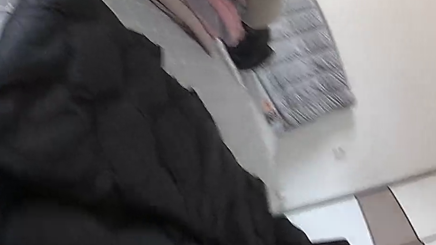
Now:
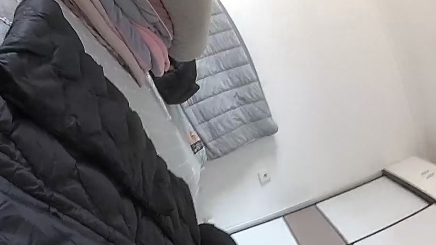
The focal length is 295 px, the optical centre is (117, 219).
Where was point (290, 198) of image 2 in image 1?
[365, 178]
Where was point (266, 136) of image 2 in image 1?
[344, 107]
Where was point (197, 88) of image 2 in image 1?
[270, 52]
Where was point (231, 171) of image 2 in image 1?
[307, 142]
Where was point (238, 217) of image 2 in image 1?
[314, 192]
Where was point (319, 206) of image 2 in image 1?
[394, 191]
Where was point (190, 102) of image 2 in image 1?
[265, 67]
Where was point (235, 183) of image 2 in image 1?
[310, 156]
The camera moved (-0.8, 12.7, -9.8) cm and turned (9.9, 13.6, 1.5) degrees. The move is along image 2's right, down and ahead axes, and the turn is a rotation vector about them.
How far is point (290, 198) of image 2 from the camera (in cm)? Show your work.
In image 1: (365, 178)
Lens distortion: too large to triangulate
Depth ~ 204.0 cm
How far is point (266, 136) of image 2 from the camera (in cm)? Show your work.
In image 1: (344, 107)
Lens distortion: too large to triangulate
Depth ~ 192.4 cm
